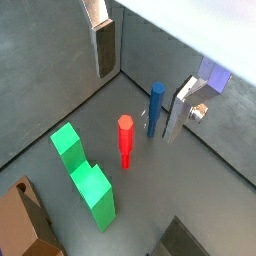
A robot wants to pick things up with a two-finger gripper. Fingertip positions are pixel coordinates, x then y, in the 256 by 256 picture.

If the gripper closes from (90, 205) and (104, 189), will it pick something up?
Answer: No

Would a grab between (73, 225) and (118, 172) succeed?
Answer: Yes

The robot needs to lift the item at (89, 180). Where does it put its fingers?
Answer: [[80, 215], [112, 180]]

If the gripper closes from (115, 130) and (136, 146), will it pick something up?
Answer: Yes

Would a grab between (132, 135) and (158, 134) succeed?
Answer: No

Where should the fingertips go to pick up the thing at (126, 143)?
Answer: [[112, 138], [139, 138]]

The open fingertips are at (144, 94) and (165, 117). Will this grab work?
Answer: Yes

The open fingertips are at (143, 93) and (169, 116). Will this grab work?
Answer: Yes

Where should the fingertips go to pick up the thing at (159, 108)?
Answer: [[144, 101], [167, 107]]

